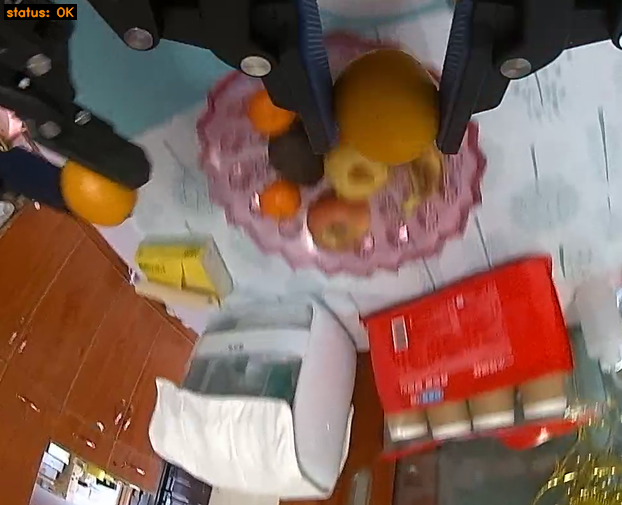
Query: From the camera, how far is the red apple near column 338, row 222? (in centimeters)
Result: 39.8 cm.
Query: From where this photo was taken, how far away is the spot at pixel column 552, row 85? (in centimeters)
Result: Roughly 29.5 cm from the viewpoint.
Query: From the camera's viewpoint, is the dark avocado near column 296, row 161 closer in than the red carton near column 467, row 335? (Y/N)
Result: Y
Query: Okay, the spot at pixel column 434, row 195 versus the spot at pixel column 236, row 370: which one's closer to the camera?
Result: Looks like the spot at pixel column 434, row 195.
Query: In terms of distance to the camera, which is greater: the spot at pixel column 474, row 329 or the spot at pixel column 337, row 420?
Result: The spot at pixel column 337, row 420.
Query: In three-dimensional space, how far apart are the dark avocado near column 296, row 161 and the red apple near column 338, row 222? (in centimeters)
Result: About 7.5 cm.
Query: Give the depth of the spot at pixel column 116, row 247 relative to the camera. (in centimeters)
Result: Looks like 66.1 cm.
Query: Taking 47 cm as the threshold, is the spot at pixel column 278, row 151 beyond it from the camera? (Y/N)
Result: N
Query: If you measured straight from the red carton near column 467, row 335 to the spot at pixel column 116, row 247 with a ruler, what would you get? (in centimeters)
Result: roughly 59.7 cm
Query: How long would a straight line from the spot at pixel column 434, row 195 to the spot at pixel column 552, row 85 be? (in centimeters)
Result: About 16.5 cm apart.
